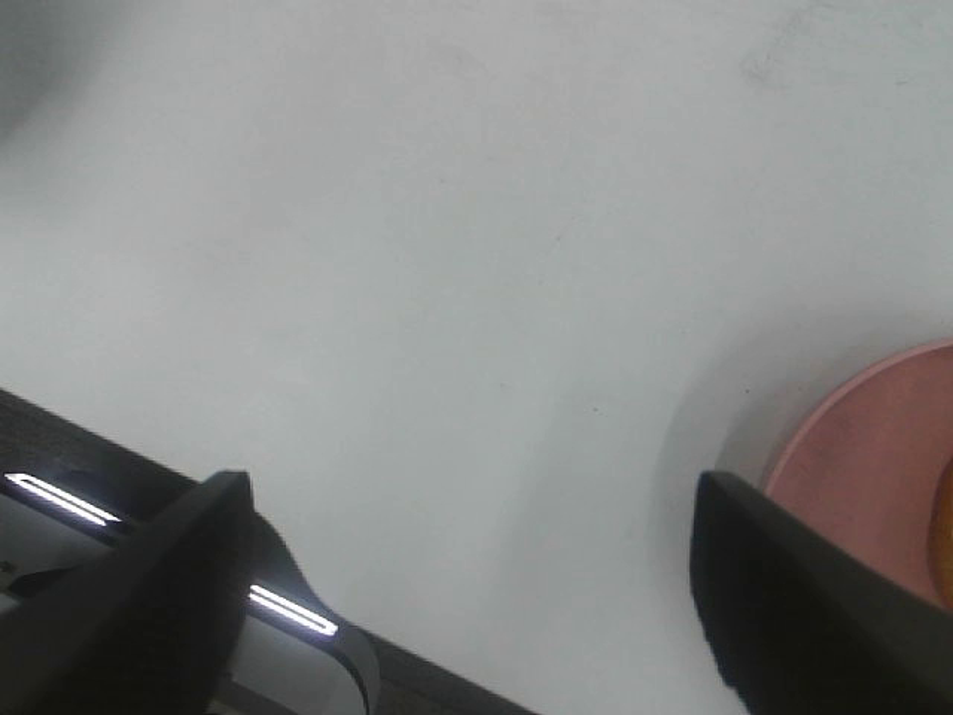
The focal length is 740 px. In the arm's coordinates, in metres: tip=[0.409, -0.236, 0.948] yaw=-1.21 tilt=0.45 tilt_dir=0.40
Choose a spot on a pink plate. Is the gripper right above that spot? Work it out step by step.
Pink plate: at (858, 472)
Spot straight below the gripper: (474, 443)
Gap right in the picture ~ 0.159 m
Gap up in the picture ~ -0.011 m
Picture right, in the arm's axes = (cos(yaw), sin(yaw)) = (cos(-1.21), sin(-1.21)) = (0.353, -0.936)
Picture up, in the arm's axes = (-sin(yaw), cos(yaw)) = (0.936, 0.353)
Move = gap right * picture right + gap up * picture up = 0.159 * (0.353, -0.936) + (-0.011) * (0.936, 0.353) = (0.046, -0.153) m
New position = tip + move = (0.409, -0.236) + (0.046, -0.153) = (0.455, -0.389) m
Length of the move = sqrt(0.046**2 + (-0.153)**2) = 0.160 m
Lined up (within 0.02 m)? 0.160 >= 0.02, so no
